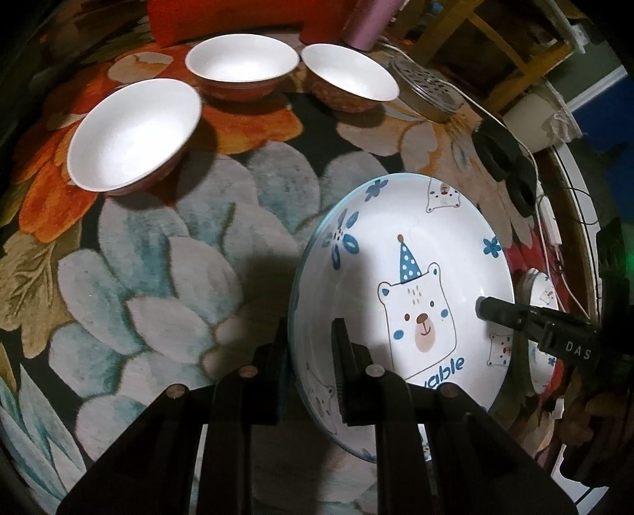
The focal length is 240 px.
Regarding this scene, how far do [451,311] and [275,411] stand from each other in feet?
0.509

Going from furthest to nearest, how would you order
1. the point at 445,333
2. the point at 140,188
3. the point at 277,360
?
the point at 445,333 → the point at 140,188 → the point at 277,360

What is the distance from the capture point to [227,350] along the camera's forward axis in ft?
0.491

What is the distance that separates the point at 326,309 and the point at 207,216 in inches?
4.35

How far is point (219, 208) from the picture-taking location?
17.1 centimetres

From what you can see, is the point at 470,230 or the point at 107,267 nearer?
the point at 107,267

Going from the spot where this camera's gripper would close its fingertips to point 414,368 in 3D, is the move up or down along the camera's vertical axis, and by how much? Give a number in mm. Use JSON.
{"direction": "down", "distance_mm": 38}

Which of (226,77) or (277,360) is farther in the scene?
(226,77)

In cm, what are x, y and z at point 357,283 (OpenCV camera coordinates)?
(2.5, 1.1, 14.5)

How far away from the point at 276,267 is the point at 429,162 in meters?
0.238

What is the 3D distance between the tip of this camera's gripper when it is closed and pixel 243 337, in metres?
0.057

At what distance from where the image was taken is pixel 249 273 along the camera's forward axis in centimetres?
16.8

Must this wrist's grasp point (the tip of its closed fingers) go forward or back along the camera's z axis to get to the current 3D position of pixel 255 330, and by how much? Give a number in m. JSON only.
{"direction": "forward", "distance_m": 0.029}

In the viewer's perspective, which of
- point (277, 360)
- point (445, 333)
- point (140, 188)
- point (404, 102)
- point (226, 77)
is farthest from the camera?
point (404, 102)

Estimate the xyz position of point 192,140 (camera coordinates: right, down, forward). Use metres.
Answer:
(-0.109, -0.109, 0.175)

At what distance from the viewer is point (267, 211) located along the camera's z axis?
183 millimetres

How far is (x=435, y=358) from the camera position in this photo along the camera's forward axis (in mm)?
155

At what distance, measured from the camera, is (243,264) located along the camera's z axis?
168 millimetres

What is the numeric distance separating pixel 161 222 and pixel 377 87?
265 millimetres

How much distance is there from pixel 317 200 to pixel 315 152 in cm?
5.2

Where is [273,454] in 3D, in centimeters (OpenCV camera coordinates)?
(-3.2, 14.0, 13.7)

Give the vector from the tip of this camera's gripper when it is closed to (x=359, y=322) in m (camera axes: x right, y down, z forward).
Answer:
(0.026, 0.000, 0.012)

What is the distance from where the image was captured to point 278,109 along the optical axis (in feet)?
0.698

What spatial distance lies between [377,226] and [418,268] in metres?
0.044

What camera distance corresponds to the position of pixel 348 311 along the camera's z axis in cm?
14.0

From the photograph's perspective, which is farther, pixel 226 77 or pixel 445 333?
pixel 226 77

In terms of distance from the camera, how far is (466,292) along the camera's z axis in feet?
0.566
